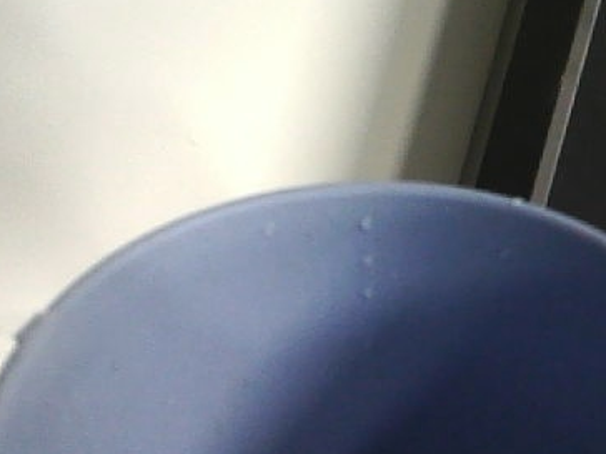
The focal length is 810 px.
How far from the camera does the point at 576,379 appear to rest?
0.117 metres

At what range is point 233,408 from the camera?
0.122 m

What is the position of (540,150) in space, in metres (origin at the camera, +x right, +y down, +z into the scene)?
(0.091, -0.029, 0.306)

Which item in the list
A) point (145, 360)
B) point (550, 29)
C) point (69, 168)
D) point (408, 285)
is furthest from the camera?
point (69, 168)

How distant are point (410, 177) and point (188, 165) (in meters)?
0.104

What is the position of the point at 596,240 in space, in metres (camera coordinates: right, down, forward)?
(0.045, 0.002, 0.121)

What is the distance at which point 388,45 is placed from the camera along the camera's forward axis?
0.389 m

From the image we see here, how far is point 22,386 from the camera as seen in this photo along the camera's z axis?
0.290 feet

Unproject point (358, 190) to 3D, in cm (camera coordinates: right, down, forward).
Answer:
(0.9, -0.6, 12.9)

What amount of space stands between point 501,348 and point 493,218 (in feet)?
0.072

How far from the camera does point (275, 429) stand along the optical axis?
0.423ft

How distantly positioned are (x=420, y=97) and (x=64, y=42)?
6.55 inches

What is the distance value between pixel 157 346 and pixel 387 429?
5.1 centimetres

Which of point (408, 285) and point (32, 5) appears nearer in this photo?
point (408, 285)

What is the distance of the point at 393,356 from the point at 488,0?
29.2cm

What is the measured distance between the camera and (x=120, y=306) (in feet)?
0.338

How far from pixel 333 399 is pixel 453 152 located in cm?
26.2

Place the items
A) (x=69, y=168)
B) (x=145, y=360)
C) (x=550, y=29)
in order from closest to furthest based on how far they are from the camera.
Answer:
(x=145, y=360) → (x=550, y=29) → (x=69, y=168)

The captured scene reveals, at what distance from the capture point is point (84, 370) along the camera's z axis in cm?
9.6

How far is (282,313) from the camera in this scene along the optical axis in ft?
0.417

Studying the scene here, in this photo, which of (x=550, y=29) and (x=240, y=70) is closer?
(x=550, y=29)

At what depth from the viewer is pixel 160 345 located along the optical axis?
4.22 inches

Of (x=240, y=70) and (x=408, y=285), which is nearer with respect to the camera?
(x=408, y=285)
